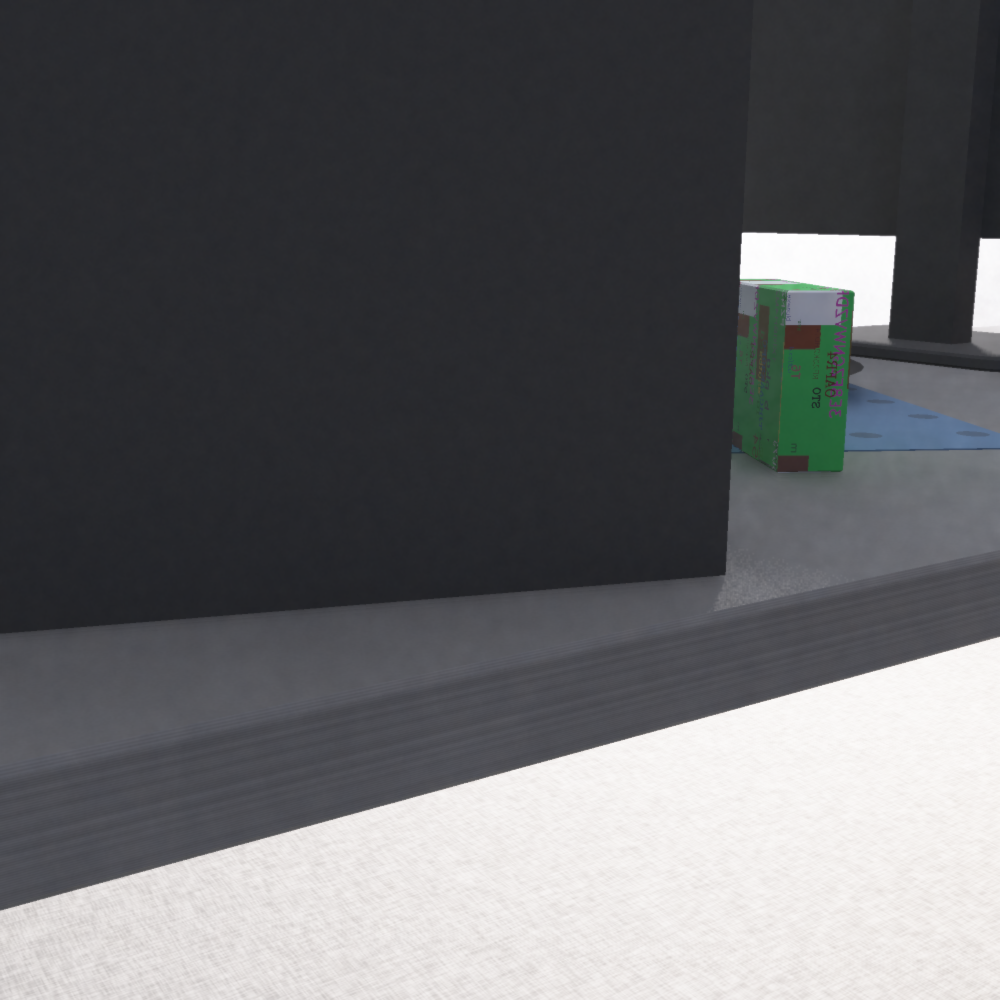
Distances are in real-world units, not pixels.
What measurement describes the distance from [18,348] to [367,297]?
8.3cm

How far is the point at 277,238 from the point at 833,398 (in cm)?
27.2

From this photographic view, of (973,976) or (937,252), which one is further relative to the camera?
(973,976)

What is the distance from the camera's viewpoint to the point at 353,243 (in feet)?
1.040

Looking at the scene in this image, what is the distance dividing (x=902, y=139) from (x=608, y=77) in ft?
2.391

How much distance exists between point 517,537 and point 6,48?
0.170 m

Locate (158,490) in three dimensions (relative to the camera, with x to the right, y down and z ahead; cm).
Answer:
(-8.4, -0.2, 31.6)

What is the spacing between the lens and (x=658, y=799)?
1791mm

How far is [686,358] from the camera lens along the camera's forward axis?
350 millimetres

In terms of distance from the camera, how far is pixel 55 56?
0.289 meters

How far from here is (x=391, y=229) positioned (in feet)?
1.046

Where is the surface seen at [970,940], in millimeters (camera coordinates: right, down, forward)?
(529, 496, 1450)

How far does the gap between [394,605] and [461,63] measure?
0.453 feet

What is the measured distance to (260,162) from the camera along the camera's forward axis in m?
0.306

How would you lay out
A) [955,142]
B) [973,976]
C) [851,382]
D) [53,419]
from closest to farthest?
[53,419] → [851,382] → [955,142] → [973,976]

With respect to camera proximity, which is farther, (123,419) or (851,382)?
(851,382)

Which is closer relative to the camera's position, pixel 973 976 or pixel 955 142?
pixel 955 142

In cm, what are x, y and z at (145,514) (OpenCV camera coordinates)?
(-8.7, 0.4, 31.6)

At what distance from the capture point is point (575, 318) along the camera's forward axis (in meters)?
0.338

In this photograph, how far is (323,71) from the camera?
1.005 feet

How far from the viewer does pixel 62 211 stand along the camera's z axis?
296 millimetres

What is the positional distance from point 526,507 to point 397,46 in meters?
0.121

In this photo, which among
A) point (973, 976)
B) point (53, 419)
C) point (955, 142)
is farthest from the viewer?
point (973, 976)
